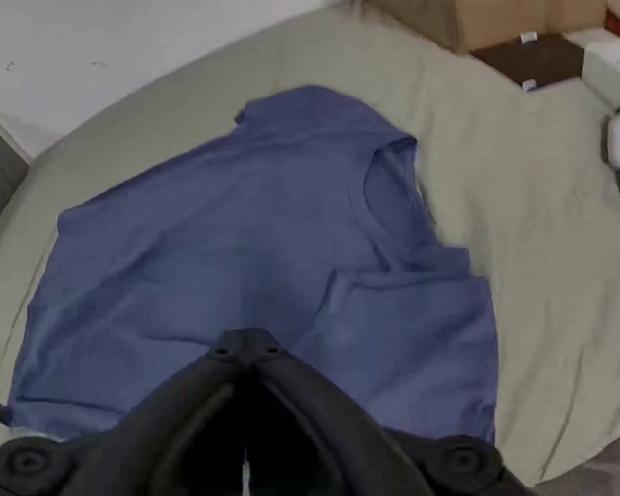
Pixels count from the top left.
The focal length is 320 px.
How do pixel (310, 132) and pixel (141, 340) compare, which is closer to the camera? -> pixel (141, 340)
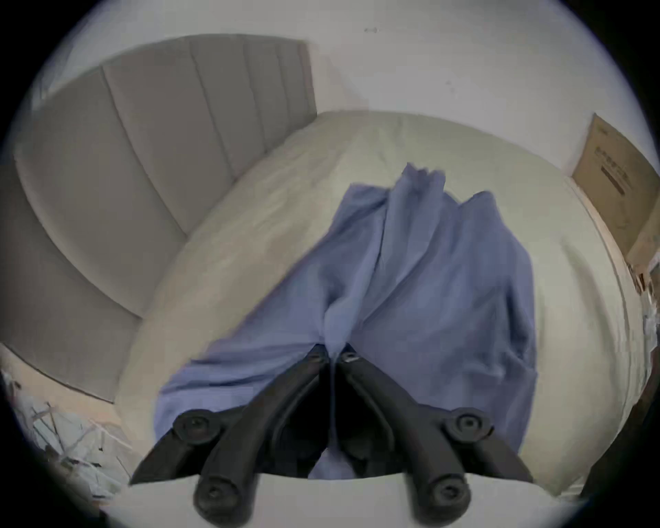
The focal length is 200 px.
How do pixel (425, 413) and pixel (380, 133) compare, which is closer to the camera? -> pixel (425, 413)
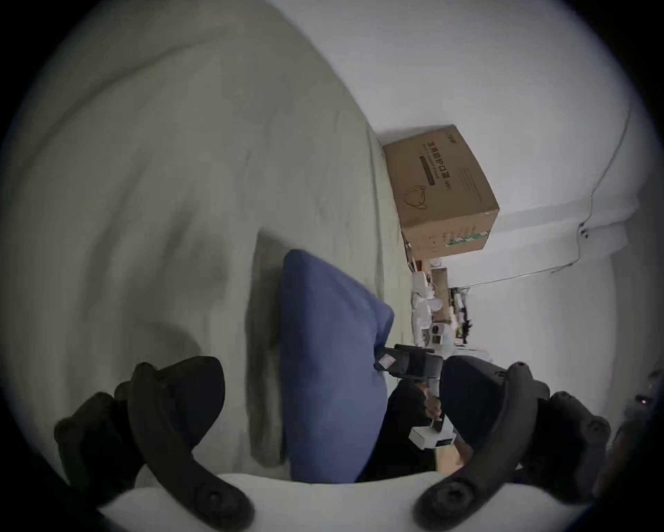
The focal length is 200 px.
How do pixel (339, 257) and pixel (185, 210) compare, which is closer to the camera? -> pixel (185, 210)
